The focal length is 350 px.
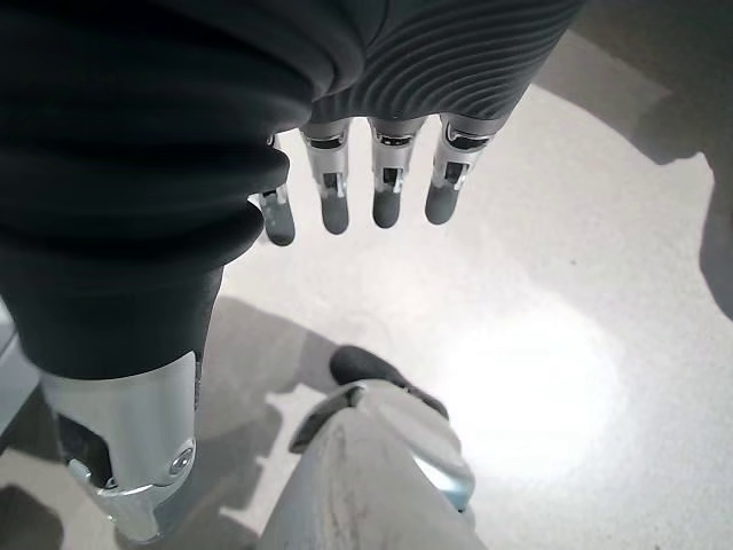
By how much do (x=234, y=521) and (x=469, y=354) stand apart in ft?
1.389

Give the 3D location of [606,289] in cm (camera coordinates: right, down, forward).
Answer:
(35.1, 1.6, 50.5)

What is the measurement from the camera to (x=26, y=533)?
525 millimetres

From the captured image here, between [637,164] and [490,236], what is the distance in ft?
0.786

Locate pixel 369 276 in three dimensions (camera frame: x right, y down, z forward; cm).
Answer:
(1.2, -0.1, 54.2)

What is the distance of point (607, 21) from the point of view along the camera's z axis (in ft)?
1.806

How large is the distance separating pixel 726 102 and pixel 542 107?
0.890 feet

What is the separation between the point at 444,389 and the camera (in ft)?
1.675

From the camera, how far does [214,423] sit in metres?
0.537

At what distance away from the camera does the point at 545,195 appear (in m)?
0.530

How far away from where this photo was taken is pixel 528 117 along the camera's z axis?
54.6 centimetres

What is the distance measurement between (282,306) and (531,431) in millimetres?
403

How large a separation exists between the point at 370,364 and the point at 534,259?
0.941ft

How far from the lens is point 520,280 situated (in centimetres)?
51.9

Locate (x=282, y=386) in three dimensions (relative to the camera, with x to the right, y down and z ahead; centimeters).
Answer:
(-12.0, 16.5, 53.4)

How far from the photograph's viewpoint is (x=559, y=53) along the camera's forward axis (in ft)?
1.809

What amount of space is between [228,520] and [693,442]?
0.659 meters

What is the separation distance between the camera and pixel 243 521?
1.698 feet
